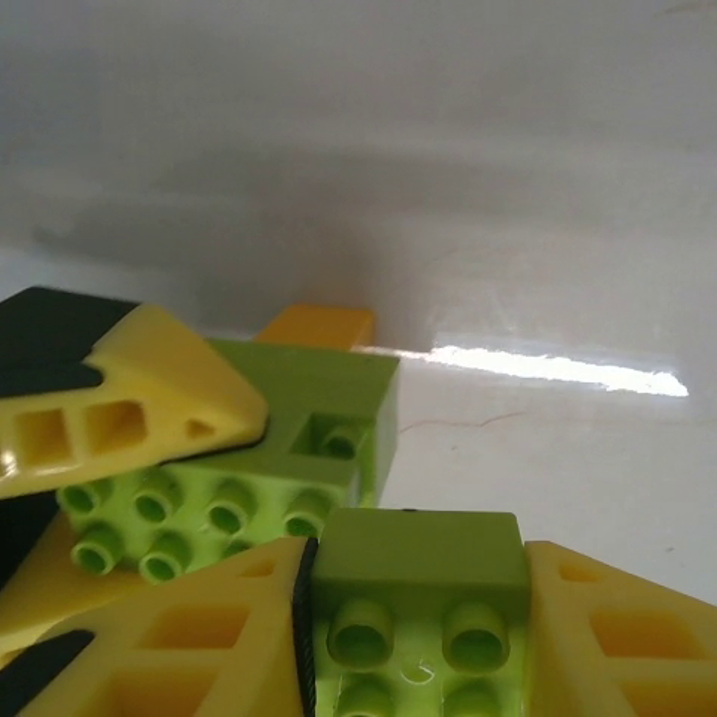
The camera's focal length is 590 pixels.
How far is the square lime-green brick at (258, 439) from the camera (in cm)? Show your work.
Real size ≈ 7.7 cm
Opposite edges: (60, 499), (395, 398)
Size in pixels = sqrt((395 - 60)^2 + (499 - 398)^2) = 350 px
Depth = focal length * real size / size in pixels = 590 * 7.7 / 350 = 13.0 cm
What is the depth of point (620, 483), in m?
0.22
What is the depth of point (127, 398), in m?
0.11
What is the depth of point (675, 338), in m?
0.20
